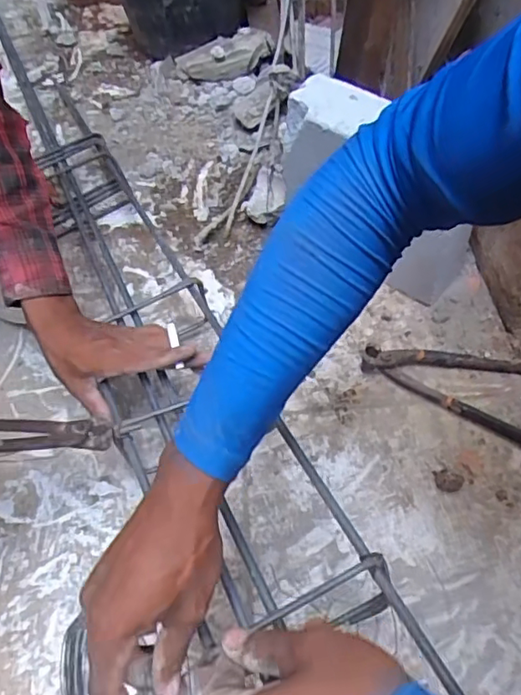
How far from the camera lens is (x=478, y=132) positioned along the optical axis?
281mm

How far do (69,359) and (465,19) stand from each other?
51.8cm

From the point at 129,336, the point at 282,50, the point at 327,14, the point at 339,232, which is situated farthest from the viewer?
the point at 327,14

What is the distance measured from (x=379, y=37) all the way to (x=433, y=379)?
0.411m

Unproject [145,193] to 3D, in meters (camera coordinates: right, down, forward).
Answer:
(-0.175, -0.234, 0.875)

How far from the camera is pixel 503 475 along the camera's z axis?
0.595 meters

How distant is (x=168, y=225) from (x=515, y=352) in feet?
1.607

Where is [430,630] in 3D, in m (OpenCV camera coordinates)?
(0.150, 0.250, 0.522)

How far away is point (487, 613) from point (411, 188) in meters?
0.397

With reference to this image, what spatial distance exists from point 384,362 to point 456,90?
1.294 ft

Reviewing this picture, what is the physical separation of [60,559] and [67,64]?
0.908 meters

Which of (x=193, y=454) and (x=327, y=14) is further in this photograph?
(x=327, y=14)

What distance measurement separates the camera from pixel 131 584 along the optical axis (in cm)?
34.9

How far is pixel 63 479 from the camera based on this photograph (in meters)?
0.624

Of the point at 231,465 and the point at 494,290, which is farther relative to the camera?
the point at 494,290

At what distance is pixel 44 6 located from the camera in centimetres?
121.8

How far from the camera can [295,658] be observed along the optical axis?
1.010 feet

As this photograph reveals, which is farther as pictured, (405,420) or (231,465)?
(405,420)

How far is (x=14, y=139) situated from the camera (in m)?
0.563

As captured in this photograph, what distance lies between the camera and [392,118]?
339 mm

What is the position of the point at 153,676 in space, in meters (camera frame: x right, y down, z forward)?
(-0.068, 0.208, 0.377)

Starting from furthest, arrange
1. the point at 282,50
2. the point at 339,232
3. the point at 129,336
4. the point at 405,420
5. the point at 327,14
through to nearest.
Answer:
the point at 327,14 → the point at 282,50 → the point at 405,420 → the point at 129,336 → the point at 339,232

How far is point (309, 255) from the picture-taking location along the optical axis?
0.351 m
